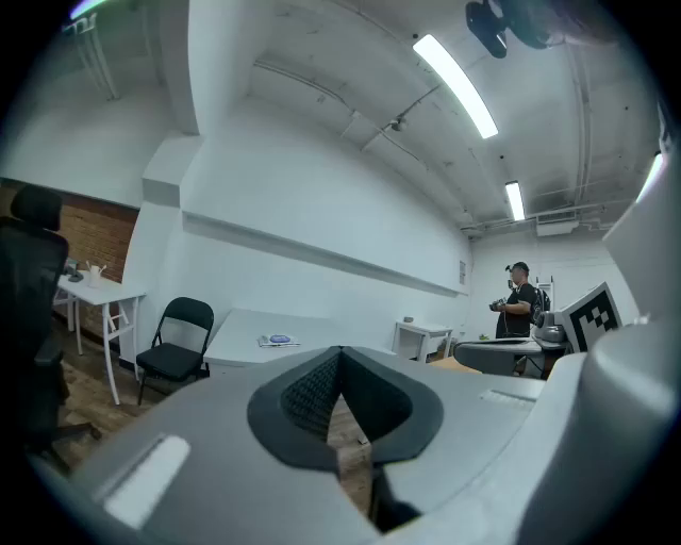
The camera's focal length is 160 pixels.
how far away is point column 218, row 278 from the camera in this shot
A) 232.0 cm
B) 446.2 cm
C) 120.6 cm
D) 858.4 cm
C
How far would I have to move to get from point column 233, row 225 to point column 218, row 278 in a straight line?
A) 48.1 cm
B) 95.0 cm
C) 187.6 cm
A
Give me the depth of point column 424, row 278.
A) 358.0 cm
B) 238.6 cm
B
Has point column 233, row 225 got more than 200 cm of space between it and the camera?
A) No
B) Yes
A
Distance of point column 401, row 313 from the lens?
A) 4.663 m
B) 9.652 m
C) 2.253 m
C
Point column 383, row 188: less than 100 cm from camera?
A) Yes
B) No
B
